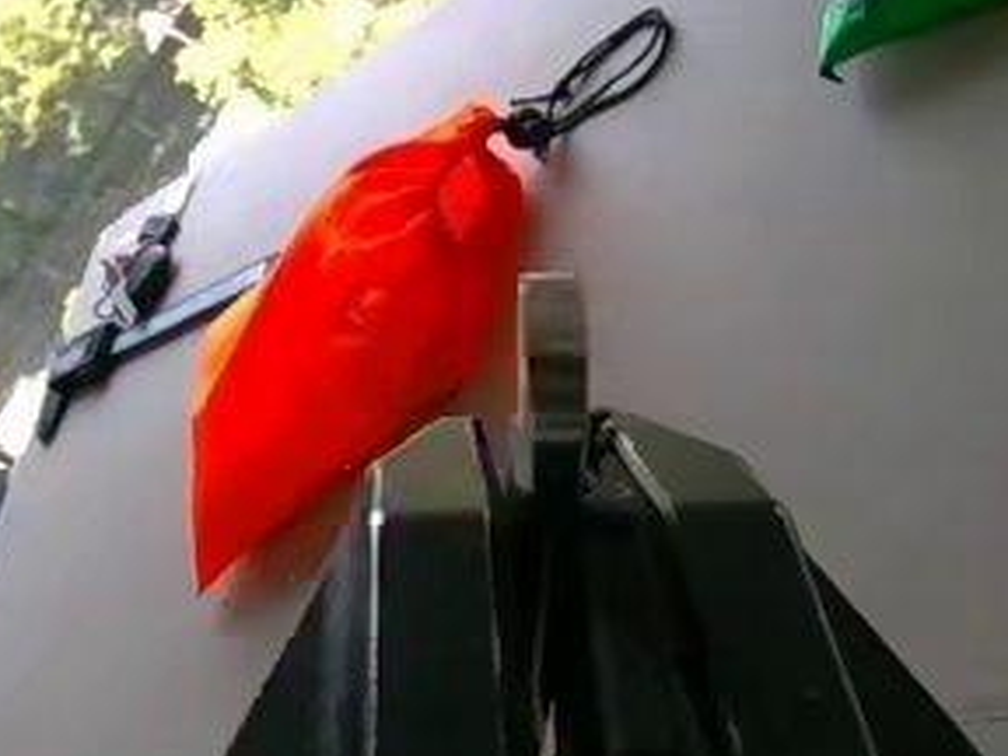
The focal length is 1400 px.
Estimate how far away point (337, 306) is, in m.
0.50
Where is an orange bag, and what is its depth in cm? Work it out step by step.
Location: (355, 341)
Endpoints: (194, 513), (505, 162)
Span in pixels = sqrt((505 - 194)^2 + (513 - 162)^2) = 469 px
True span: about 18.3 cm
Distance from the camera = focal length * true span / span in pixels = 1400 * 18.3 / 469 = 54.6 cm
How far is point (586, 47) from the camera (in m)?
0.56
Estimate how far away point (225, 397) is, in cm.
53.9
